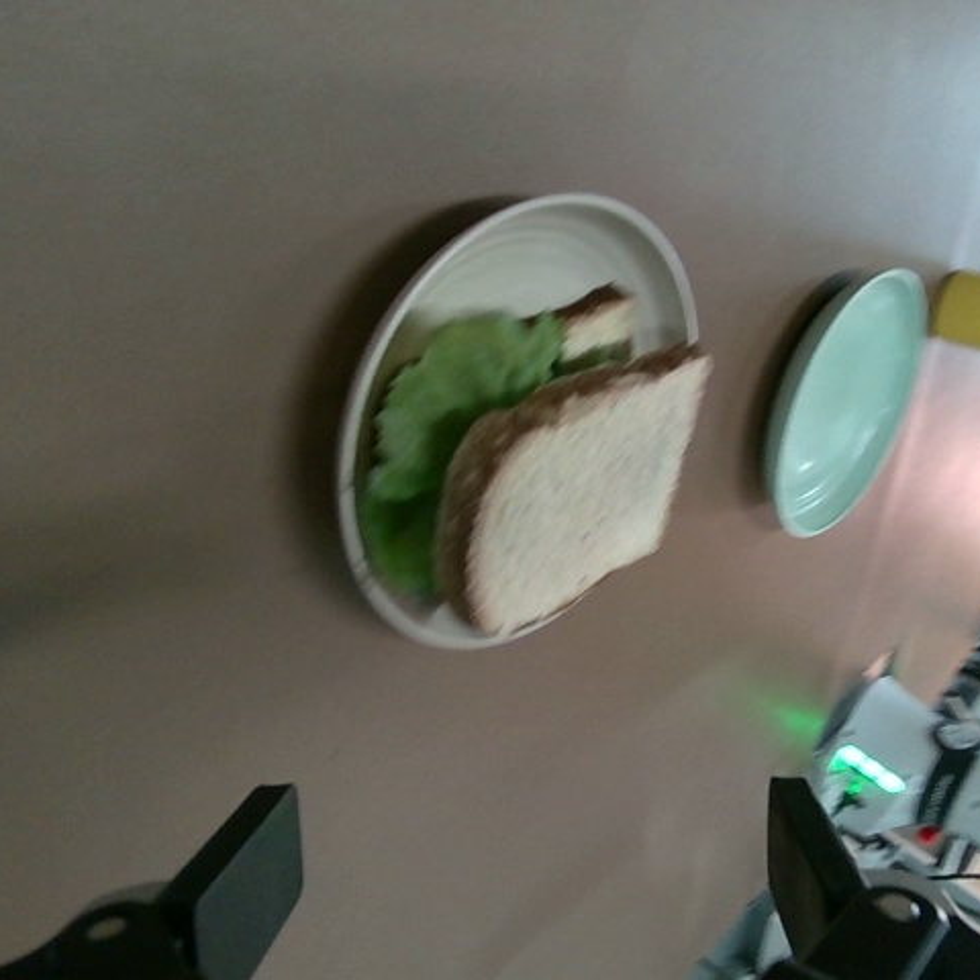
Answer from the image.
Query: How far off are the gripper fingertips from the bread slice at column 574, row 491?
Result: Approximately 0.16 m.
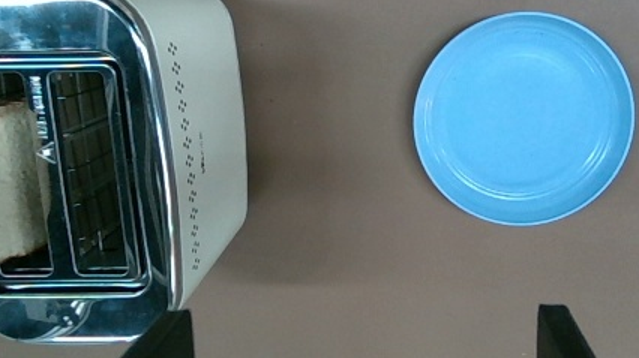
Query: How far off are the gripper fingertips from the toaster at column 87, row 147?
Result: Approximately 0.31 m.
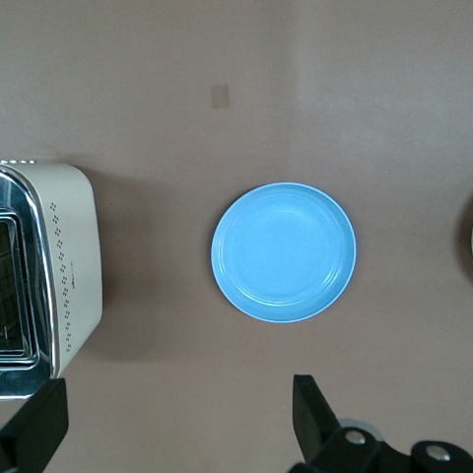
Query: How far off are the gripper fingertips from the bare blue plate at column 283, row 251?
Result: Approximately 0.40 m.
